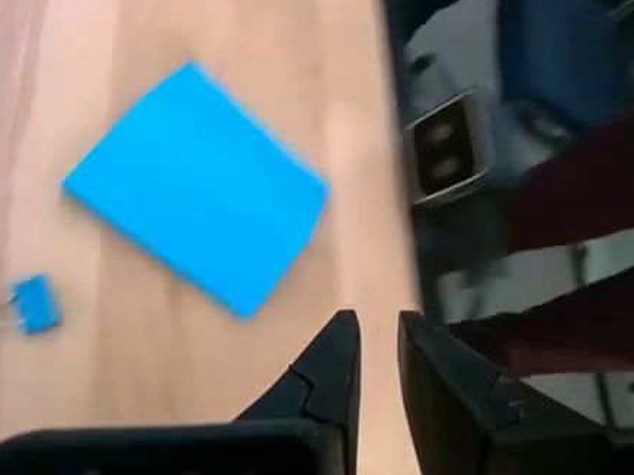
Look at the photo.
measured fingertip distance to the small blue binder clip near <21, 311> (inches): 4.1
